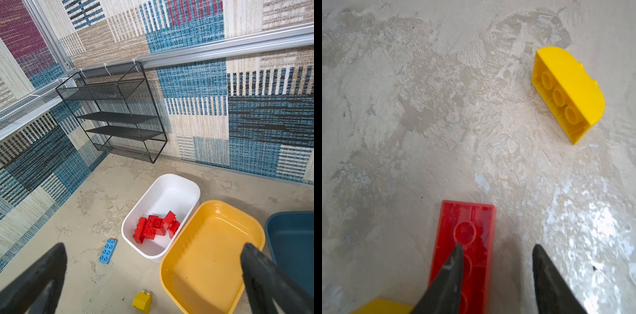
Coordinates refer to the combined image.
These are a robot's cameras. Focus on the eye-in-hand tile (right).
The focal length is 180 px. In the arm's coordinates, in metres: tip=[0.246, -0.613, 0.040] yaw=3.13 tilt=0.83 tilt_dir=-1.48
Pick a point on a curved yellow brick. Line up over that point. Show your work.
Curved yellow brick: at (570, 94)
Spot straight below the gripper: (500, 247)
Error right in the picture ~ 0.048 m
Error up in the picture ~ 0.086 m
Picture right, in the arm's axes = (cos(yaw), sin(yaw)) = (cos(3.13), sin(3.13)) = (-1.000, 0.012)
Picture up, in the arm's axes = (-sin(yaw), cos(yaw)) = (-0.012, -1.000)
Move = error right * picture right + error up * picture up = 0.048 * (-1.000, 0.012) + 0.086 * (-0.012, -1.000) = (-0.049, -0.085) m
Target = tip + move = (0.246, -0.613) + (-0.049, -0.085) = (0.197, -0.698) m
Length of the move = sqrt((-0.049)**2 + (-0.085)**2) = 0.098 m
Lined up before moving (within 0.02 m)? 0.098 >= 0.02, so no
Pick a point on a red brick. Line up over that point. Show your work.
Red brick: at (469, 217)
Spot straight below the gripper: (500, 247)
Error right in the picture ~ -0.016 m
Error up in the picture ~ 0.017 m
Picture right, in the arm's axes = (cos(yaw), sin(yaw)) = (cos(3.13), sin(3.13)) = (-1.000, 0.012)
Picture up, in the arm's axes = (-sin(yaw), cos(yaw)) = (-0.012, -1.000)
Move = error right * picture right + error up * picture up = -0.016 * (-1.000, 0.012) + 0.017 * (-0.012, -1.000) = (0.016, -0.017) m
Target = tip + move = (0.246, -0.613) + (0.016, -0.017) = (0.262, -0.630) m
Length of the move = sqrt(0.016**2 + (-0.017)**2) = 0.023 m
Lined up before moving (within 0.02 m)? 0.023 >= 0.02, so no
